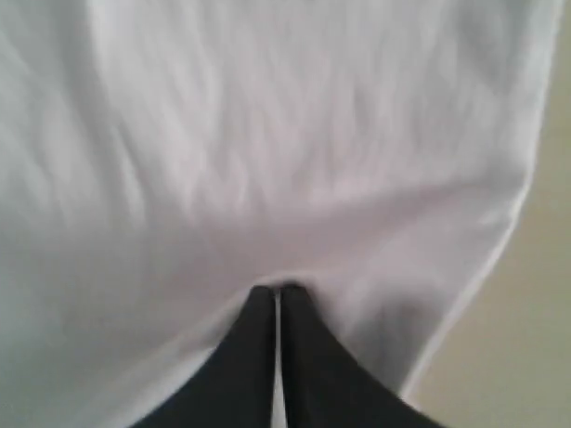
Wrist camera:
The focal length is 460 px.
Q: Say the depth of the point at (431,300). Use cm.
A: Depth: 15 centimetres.
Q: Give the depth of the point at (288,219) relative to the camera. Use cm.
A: Roughly 14 centimetres from the viewpoint.
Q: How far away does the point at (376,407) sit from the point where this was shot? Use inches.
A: 3 inches from the camera.
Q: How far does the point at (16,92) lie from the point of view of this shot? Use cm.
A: Close to 14 centimetres.
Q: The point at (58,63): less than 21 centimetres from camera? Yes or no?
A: yes
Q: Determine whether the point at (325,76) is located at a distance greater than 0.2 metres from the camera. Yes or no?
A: no
